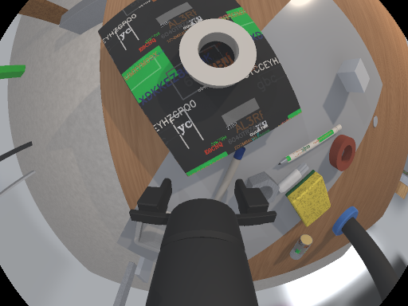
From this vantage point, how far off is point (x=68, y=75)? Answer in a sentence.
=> From where the picture was taken, point (x=68, y=75) is about 88.7 centimeters away.
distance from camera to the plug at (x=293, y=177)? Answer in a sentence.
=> The camera is separated from the plug at (x=293, y=177) by 16.7 centimeters.
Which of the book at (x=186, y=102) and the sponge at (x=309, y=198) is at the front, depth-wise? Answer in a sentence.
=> Looking at the book at (x=186, y=102) and the sponge at (x=309, y=198), what sits nearer the lens is the book.
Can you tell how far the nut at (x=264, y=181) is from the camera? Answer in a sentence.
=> The depth of the nut at (x=264, y=181) is 15.8 centimeters.
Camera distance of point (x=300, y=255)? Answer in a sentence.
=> Point (x=300, y=255) has a depth from the camera of 21.4 centimeters.
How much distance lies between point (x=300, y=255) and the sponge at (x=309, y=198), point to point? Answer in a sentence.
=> The sponge at (x=309, y=198) lies at a distance from point (x=300, y=255) of about 18.0 centimeters.
